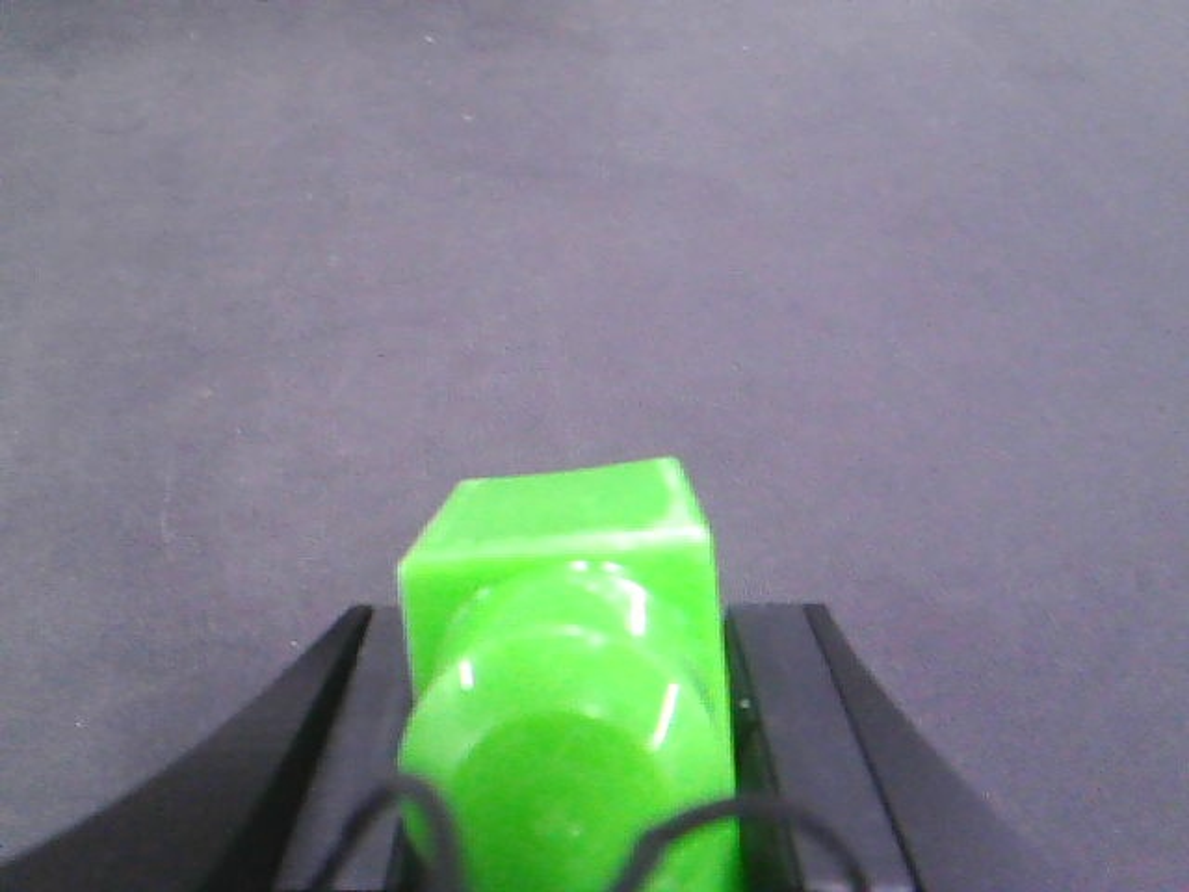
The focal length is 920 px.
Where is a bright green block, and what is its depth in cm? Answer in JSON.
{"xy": [571, 720], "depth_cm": 8.3}
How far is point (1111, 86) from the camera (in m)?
0.78
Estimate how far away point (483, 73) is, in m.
0.78
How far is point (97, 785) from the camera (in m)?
0.41
